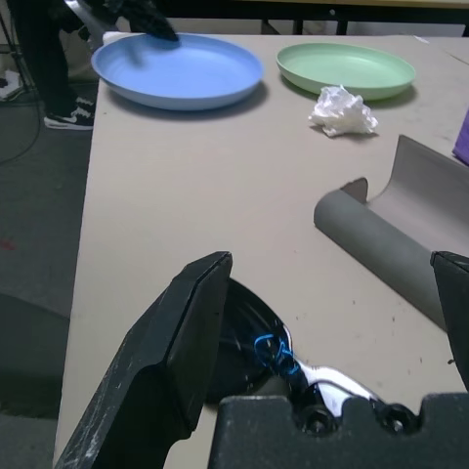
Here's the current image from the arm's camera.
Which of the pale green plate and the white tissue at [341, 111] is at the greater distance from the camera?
the pale green plate
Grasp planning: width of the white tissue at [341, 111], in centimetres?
4.4 cm
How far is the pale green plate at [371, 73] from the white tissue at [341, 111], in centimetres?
20.8 cm
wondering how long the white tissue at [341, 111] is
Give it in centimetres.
6.5 cm
